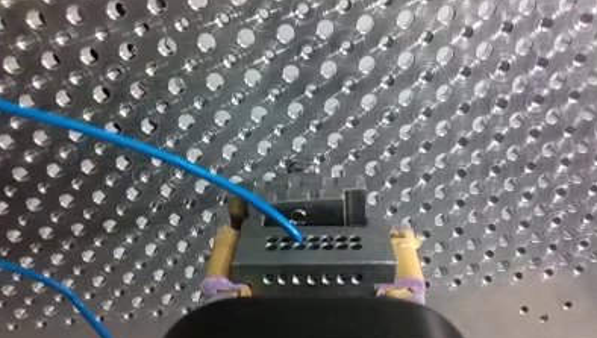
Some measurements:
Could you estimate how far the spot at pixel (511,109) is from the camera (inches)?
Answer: The camera is 10.4 inches from the spot at pixel (511,109).
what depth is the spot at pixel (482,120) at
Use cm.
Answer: It's roughly 26.9 centimetres from the lens.
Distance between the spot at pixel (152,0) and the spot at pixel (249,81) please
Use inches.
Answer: Just about 2.5 inches.
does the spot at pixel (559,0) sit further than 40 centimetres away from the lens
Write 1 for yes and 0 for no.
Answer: 0
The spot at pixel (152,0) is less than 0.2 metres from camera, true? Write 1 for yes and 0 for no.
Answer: 0
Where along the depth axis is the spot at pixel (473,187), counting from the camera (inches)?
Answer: Depth: 11.3 inches.
